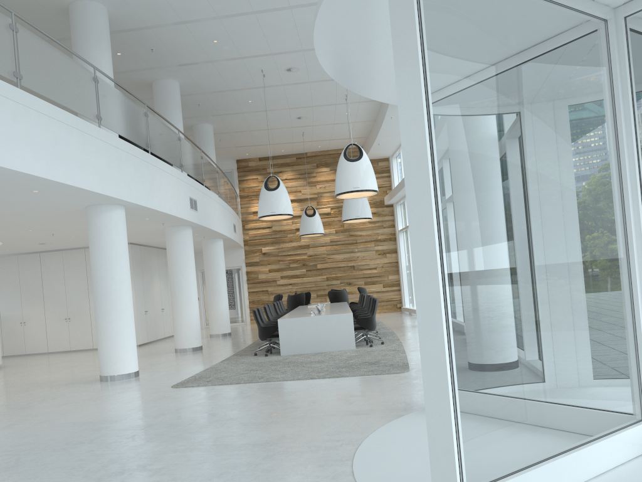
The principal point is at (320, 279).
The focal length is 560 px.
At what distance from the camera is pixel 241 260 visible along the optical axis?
74.1 feet

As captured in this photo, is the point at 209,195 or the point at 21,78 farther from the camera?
the point at 209,195

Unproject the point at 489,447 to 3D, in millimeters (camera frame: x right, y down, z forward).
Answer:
(768, 764, 2536)

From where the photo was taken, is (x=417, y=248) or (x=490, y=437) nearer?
(x=490, y=437)

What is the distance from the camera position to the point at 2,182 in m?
7.46

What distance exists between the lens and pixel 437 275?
2669 millimetres

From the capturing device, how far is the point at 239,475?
13.6 ft

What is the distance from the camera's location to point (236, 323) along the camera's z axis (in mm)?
22671

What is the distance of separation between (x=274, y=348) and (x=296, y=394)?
17.6ft

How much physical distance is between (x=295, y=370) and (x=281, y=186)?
5.88 metres

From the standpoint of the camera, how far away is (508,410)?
2.46 m

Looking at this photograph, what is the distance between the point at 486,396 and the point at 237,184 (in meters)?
20.9

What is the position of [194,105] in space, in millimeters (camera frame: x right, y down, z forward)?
(-3570, -4907, 15713)

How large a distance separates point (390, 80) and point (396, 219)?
1712 centimetres

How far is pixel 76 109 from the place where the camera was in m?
8.39

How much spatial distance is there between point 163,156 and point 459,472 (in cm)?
1045

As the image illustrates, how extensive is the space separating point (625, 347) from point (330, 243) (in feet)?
66.5

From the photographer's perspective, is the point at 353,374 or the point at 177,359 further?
the point at 177,359

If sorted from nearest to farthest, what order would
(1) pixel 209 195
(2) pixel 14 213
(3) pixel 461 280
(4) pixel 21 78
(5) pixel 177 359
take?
(3) pixel 461 280
(4) pixel 21 78
(2) pixel 14 213
(5) pixel 177 359
(1) pixel 209 195

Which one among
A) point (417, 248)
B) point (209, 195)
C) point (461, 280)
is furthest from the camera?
point (209, 195)

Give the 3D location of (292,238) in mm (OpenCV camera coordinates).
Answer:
(-1149, -1640, 22395)

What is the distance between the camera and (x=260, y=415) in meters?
6.06

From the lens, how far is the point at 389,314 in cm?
2090
